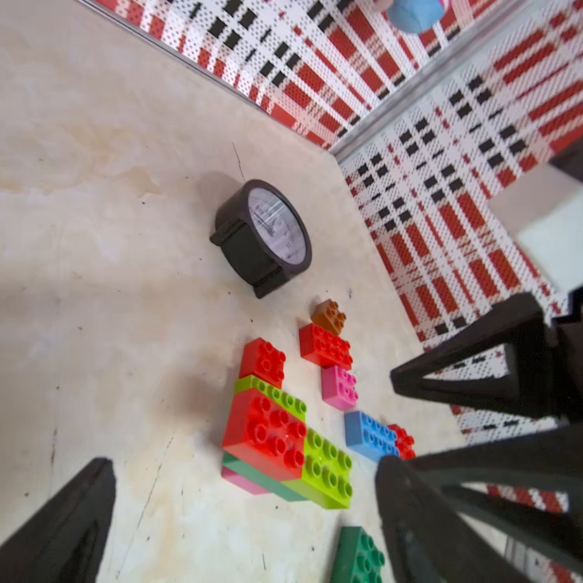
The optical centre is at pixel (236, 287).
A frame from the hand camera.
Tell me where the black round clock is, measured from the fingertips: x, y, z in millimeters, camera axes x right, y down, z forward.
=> (12, -87, 207)
